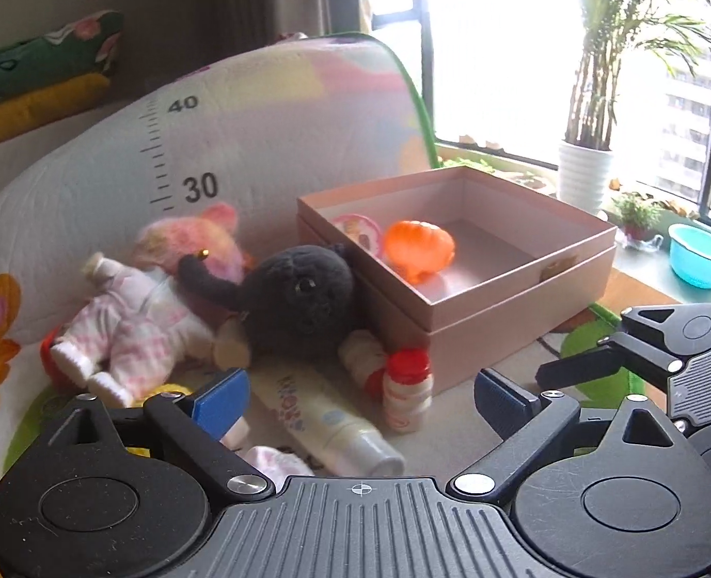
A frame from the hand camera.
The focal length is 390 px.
At which pixel can you see the pink box, and how far away, in m?
Answer:
x=492, y=310, 0.210 meters
Based on this photo, what's the distance between the surface at x=583, y=330 and the surface at x=182, y=261? In m, please.
Answer:
0.293
Find the red-capped bottle and give the pixel.
Answer:
x=407, y=390
Which of the surface at x=531, y=358 and the orange toy near x=419, y=247 is at the greater distance from the camera?
Answer:
orange toy near x=419, y=247
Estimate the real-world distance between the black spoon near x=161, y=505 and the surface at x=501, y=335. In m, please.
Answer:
not in this picture
From where this photo was taken, how far away is the surface at x=286, y=356? In m, please.
Answer:
0.243
Point to a doll.
Answer:
x=136, y=323
